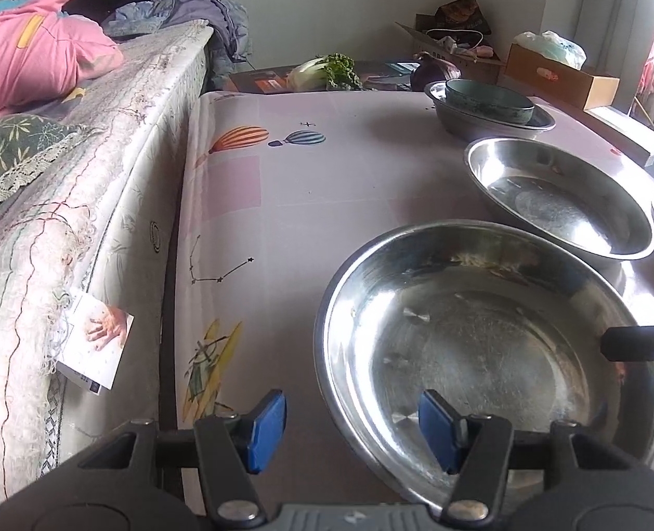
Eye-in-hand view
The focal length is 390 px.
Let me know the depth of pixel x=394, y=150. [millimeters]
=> 396 mm
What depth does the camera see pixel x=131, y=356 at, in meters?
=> 0.320 m
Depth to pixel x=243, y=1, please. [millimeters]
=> 1473 mm
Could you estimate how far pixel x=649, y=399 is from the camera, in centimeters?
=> 12.7 cm
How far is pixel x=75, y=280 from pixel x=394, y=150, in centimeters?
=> 32.3 cm
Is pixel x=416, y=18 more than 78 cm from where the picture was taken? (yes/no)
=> yes
